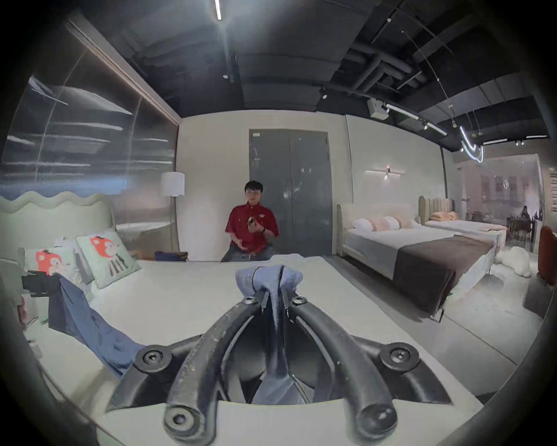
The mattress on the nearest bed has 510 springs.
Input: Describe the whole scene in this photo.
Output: A wide, round view shows a room with several beds, a dark ceiling with exposed pipes and strip lights, and a grey double door in a pale wall. A person in a red top is facing the camera from beyond the nearest bed. In the foreground, a black gripper is over the bed with blue-grey cloth between its fingers.
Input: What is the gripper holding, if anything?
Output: The gripper is holding a piece of blue-grey cloth.
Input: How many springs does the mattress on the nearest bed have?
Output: The mattress on the nearest bed has 510 springs.
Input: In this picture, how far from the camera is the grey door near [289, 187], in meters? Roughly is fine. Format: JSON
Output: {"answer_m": 2.8}
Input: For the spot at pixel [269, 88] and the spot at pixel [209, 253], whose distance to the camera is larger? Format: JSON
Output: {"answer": "spot at pixel [209, 253]"}
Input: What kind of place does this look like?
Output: A bedroom showroom with several beds
